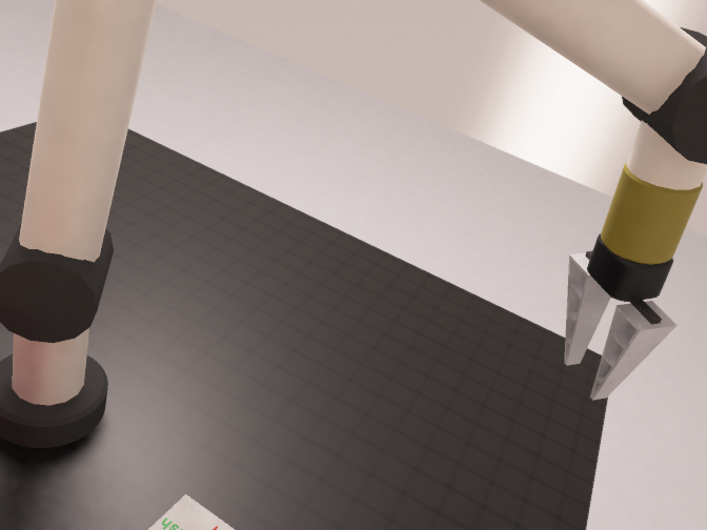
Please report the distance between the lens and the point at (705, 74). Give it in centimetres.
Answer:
50.4 cm
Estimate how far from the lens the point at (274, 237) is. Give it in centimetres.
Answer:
103.8 cm
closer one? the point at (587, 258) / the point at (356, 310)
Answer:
The point at (587, 258)
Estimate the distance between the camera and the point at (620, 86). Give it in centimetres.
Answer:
52.7 cm
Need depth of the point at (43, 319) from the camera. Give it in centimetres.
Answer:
55.1 cm
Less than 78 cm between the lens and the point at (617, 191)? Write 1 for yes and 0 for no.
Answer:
1
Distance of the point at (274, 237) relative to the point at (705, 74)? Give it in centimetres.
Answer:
65.9 cm
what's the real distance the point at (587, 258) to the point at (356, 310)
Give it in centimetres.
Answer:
33.7 cm
